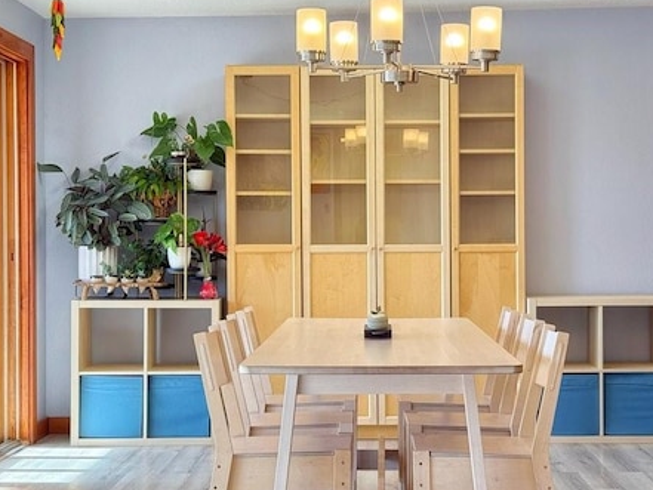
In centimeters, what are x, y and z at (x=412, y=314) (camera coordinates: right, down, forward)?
(48, 39, 566)

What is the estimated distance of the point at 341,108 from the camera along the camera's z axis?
18.7 ft

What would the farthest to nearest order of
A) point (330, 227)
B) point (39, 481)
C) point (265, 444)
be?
1. point (330, 227)
2. point (39, 481)
3. point (265, 444)

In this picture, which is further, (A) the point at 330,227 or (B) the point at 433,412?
(A) the point at 330,227

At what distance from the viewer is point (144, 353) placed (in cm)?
563

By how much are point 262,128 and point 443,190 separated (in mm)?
1075

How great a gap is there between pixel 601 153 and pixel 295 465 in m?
3.40

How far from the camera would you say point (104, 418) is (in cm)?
565

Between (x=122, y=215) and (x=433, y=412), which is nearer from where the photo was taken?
(x=433, y=412)

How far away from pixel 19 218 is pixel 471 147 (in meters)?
2.58

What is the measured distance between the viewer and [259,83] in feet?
18.8

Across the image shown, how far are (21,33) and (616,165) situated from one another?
11.3 feet

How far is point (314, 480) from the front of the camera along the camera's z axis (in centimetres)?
322

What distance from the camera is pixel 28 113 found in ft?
19.1

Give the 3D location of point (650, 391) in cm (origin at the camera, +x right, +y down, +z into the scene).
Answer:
(180, 81, 554)

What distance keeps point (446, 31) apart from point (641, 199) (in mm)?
2487

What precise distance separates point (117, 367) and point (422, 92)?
7.61ft

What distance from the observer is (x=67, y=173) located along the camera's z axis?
6053mm

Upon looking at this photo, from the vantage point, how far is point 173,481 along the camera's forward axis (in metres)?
4.78

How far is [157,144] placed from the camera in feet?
19.7

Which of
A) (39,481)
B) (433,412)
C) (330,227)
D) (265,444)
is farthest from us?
(330,227)

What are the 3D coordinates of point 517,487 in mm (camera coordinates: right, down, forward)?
(602, 766, 3171)

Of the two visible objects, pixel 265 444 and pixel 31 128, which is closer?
pixel 265 444
